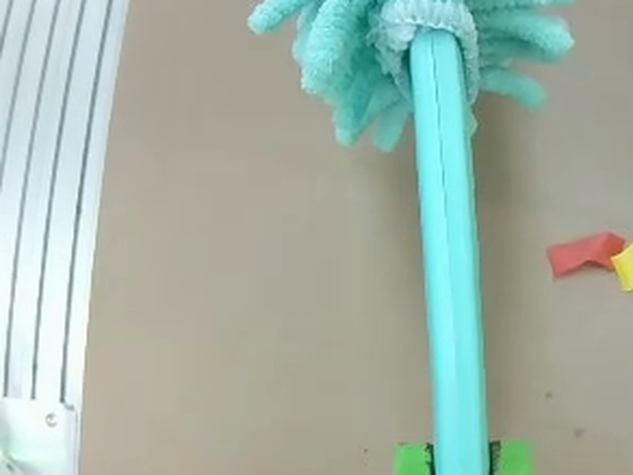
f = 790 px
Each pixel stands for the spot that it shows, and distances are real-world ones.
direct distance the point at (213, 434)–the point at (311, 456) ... 66 mm.
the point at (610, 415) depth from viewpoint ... 396 mm.
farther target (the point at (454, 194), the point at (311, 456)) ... The point at (311, 456).
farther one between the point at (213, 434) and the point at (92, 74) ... The point at (92, 74).
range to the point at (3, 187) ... 630 mm.
